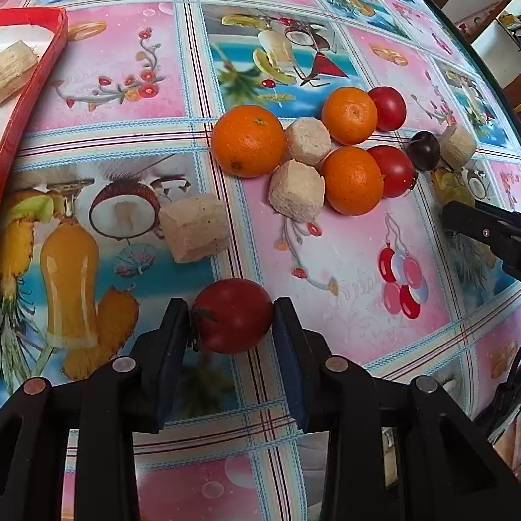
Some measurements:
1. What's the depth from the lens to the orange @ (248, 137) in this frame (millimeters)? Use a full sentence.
The orange @ (248, 137) lies at roughly 133 millimeters from the camera.
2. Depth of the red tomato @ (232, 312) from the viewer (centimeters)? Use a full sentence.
From the lens, the red tomato @ (232, 312) is about 10.6 centimeters away.
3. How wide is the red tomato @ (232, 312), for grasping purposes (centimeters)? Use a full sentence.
Width-wise, the red tomato @ (232, 312) comes in at 2.9 centimeters.
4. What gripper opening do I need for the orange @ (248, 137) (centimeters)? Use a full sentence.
A grasp on the orange @ (248, 137) requires a jaw opening of about 3.5 centimeters.
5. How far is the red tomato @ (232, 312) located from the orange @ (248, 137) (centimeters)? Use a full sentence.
In the real scene, the red tomato @ (232, 312) and the orange @ (248, 137) are separated by 7.5 centimeters, point to point.
